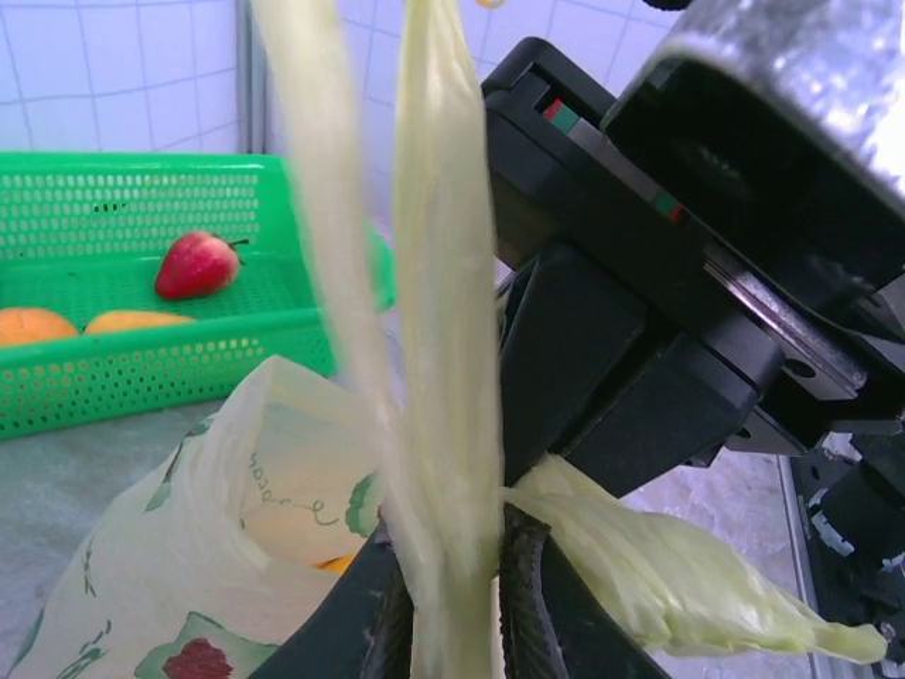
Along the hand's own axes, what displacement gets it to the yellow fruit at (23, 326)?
left 26.8 centimeters / down 7.5 centimeters / forward 23.6 centimeters
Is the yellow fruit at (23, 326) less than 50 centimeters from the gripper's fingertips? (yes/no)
yes
